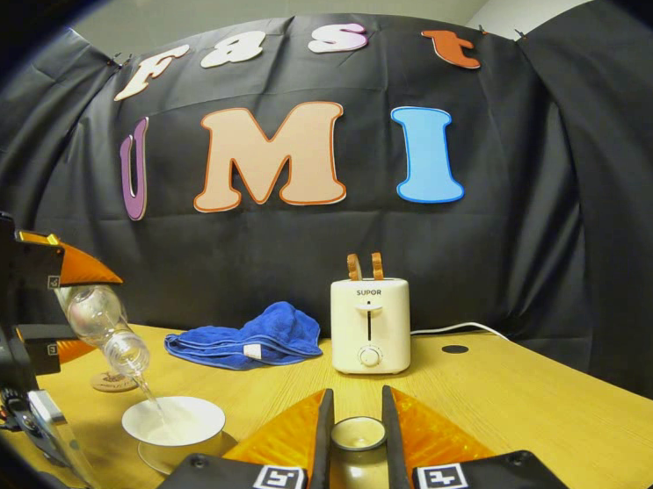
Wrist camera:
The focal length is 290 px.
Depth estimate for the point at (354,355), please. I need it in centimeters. 42.5 centimetres
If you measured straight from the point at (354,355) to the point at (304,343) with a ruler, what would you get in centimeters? 19.4 centimetres
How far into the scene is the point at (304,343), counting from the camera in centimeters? 58.8 centimetres
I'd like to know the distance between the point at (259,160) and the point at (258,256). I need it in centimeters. 28.2 centimetres
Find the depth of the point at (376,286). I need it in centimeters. 43.0 centimetres
